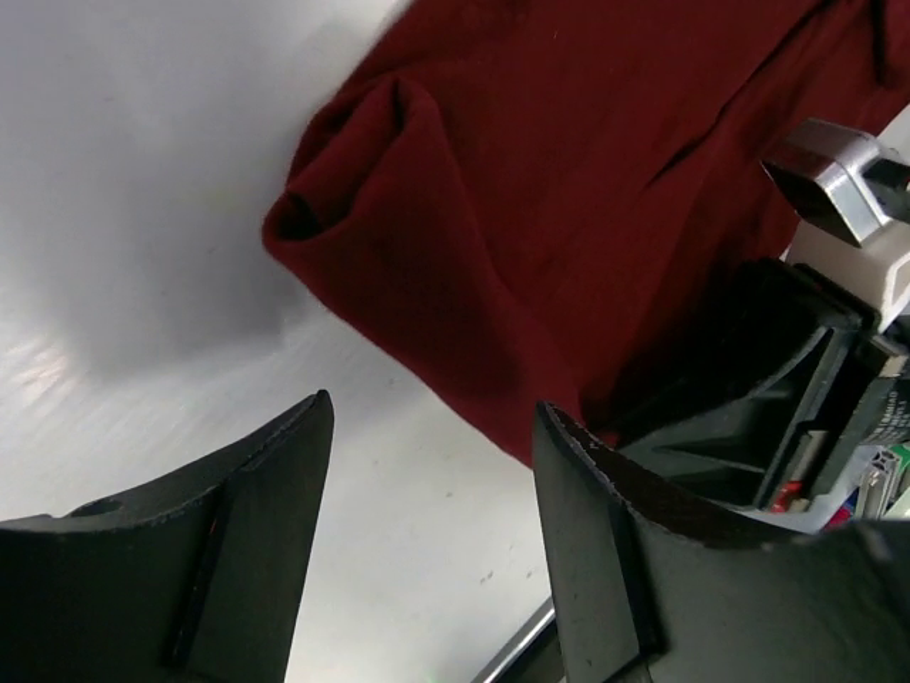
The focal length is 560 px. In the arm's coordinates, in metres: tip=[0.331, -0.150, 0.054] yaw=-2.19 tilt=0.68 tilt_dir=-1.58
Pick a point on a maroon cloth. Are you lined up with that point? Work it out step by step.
Maroon cloth: at (522, 195)
Where the gripper would land, going straight down: (358, 340)
Error right in the image ≈ 0.059 m
Error up in the image ≈ 0.041 m
Image right, in the arm's axes = (cos(yaw), sin(yaw)) = (cos(-2.19), sin(-2.19)) = (-0.580, -0.814)
Image up, in the arm's axes = (-sin(yaw), cos(yaw)) = (0.814, -0.580)
Move = error right × image right + error up × image up = 0.059 × (-0.580, -0.814) + 0.041 × (0.814, -0.580) = (-0.001, -0.072) m
Target = tip + move = (0.331, -0.150) + (-0.001, -0.072) = (0.330, -0.222) m
Distance to move = √((-0.001)² + (-0.072)²) = 0.072 m
Lined up (within 0.02 m)? 0.072 ≥ 0.02, so no
